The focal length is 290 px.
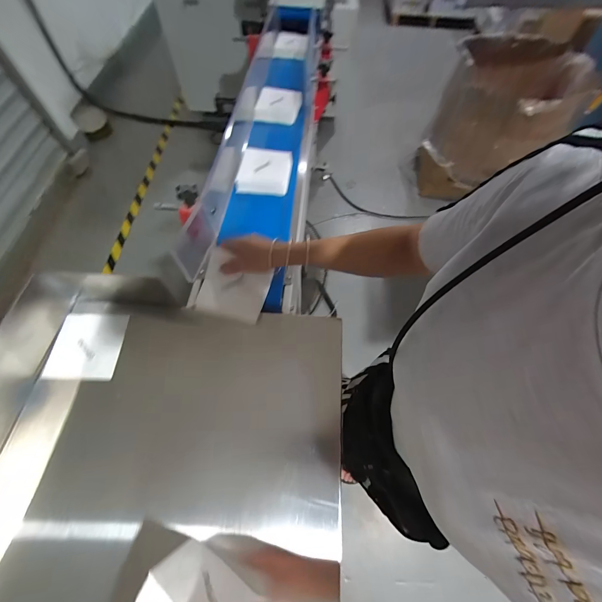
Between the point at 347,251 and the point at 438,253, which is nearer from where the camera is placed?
the point at 438,253

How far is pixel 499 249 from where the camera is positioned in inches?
8.01

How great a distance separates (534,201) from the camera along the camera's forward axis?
0.204m

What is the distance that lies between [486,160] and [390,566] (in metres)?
1.884

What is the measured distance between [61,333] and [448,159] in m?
1.821

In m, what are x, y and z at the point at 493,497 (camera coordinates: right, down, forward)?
(0.132, 0.135, 0.201)

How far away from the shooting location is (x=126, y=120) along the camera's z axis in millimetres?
2118

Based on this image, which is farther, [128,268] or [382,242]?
[128,268]

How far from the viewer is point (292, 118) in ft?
3.043

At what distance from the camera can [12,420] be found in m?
0.449

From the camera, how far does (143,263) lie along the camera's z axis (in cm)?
176.4

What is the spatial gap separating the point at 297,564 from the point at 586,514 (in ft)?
1.492

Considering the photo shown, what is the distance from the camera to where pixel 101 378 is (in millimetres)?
490

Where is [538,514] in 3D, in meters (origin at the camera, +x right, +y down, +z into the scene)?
(0.145, 0.131, 0.180)

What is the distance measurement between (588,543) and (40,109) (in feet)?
8.750

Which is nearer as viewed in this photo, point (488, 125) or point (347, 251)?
point (347, 251)

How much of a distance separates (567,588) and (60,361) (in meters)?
0.650

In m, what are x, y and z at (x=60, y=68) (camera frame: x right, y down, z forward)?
(-1.610, -1.558, 1.966)

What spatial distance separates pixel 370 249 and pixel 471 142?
1506mm

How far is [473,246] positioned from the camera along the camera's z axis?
23.3cm

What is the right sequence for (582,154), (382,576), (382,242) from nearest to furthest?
(582,154) < (382,242) < (382,576)

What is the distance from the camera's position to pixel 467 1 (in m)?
1.179

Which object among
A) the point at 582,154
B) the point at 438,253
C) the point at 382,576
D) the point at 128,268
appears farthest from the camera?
the point at 128,268
